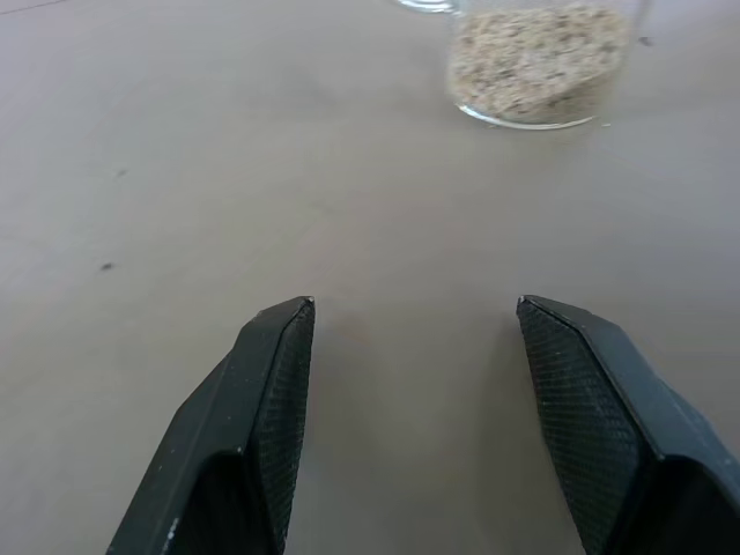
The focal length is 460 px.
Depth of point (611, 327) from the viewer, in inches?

3.0 inches

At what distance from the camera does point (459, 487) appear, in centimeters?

8.3 centimeters

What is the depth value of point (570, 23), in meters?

0.156 meters

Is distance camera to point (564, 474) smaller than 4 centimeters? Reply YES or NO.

NO

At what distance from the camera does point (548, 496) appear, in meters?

0.081 meters

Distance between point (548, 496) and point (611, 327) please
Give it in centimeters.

3.2 centimeters

